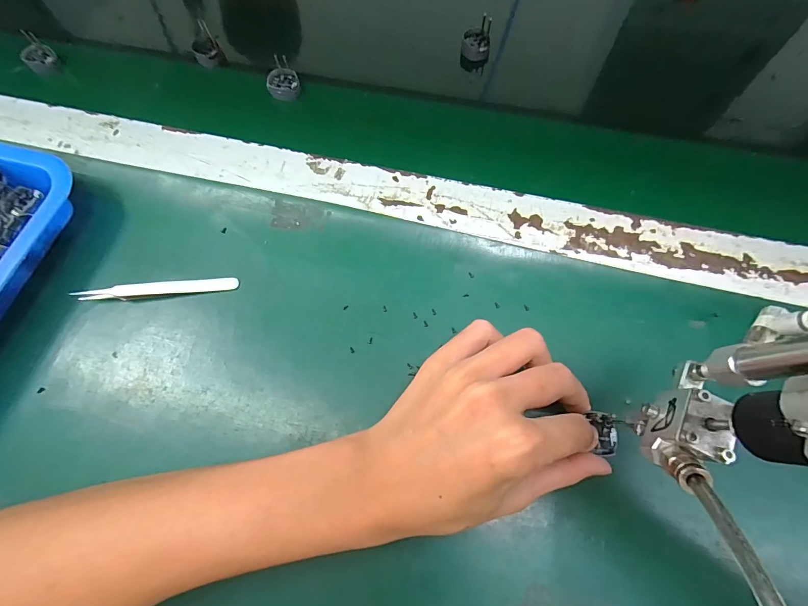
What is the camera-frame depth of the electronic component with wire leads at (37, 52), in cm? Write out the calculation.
Edge pixels: (20, 31), (59, 62)
Actual size across the line of sight ≈ 4.9 cm
Apparent size = √((59 - 20)² + (62 - 31)²) = 50 px
Focal length ≈ 380 px
Distance from the camera = focal length · actual size / apparent size = 380 · 4.9 / 50 = 37.2 cm
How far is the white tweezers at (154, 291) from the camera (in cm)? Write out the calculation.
Edge pixels: (69, 295), (238, 282)
Actual size across the line of sight ≈ 12.2 cm
Apparent size = √((238 - 69)² + (295 - 282)²) = 169 px
Distance from the camera = focal length · actual size / apparent size = 380 · 12.2 / 169 = 27.4 cm
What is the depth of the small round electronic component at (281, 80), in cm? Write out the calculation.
Edge pixels: (283, 55), (283, 101)
Actual size across the line of sight ≈ 4.3 cm
Apparent size = 101 - 55 = 46 px
Distance from the camera = focal length · actual size / apparent size = 380 · 4.3 / 46 = 35.5 cm
